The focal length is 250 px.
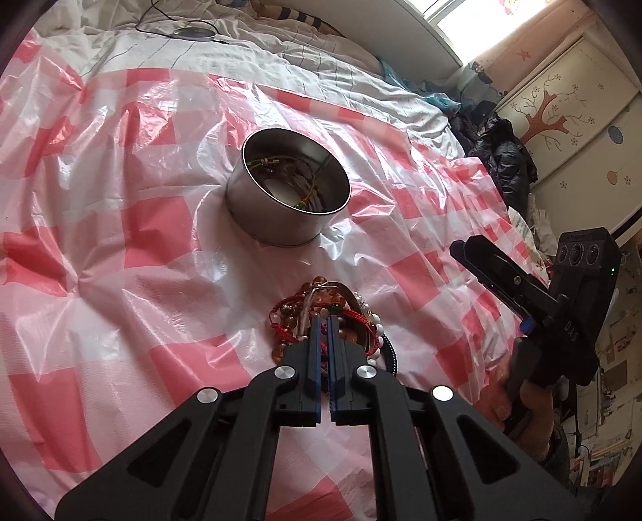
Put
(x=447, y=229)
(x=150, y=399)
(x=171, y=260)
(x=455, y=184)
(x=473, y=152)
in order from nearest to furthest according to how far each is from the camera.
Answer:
(x=150, y=399) → (x=171, y=260) → (x=447, y=229) → (x=455, y=184) → (x=473, y=152)

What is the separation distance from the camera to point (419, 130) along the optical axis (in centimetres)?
73.9

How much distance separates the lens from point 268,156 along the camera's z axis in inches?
8.48

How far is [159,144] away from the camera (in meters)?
0.16

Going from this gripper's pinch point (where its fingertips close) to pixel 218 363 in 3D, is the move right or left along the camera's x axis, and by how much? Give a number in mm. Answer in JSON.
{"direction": "left", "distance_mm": 57}

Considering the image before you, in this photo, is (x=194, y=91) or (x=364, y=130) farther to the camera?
(x=364, y=130)

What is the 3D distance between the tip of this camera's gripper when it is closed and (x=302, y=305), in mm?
43

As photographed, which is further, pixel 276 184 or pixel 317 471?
pixel 276 184

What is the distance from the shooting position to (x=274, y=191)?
222 millimetres

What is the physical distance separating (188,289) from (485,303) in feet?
1.40

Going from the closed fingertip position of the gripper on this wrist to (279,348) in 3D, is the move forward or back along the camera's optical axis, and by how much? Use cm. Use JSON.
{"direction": "forward", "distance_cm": 2.1}

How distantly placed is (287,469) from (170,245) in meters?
0.15

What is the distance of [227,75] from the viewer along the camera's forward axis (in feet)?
0.89

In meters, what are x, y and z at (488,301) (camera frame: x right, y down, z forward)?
(0.295, 0.072, 0.354)

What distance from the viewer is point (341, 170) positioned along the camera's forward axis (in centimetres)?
21.8

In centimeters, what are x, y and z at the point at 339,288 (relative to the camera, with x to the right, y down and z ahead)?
(1.6, 2.2, 19.5)

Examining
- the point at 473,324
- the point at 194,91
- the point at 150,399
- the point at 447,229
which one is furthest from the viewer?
the point at 447,229

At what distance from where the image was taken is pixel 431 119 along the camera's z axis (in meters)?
0.81

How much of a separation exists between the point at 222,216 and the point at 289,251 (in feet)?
0.21

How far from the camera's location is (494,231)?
24.01 inches

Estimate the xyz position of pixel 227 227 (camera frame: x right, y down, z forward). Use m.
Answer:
(-0.071, -0.026, 0.182)

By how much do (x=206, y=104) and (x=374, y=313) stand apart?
277mm

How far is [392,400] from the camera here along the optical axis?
0.06 meters

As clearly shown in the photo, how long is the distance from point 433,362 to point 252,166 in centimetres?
25.6

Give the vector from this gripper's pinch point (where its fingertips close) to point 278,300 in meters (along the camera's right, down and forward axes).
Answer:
(-0.029, -0.006, 0.046)

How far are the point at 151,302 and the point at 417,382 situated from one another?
215mm
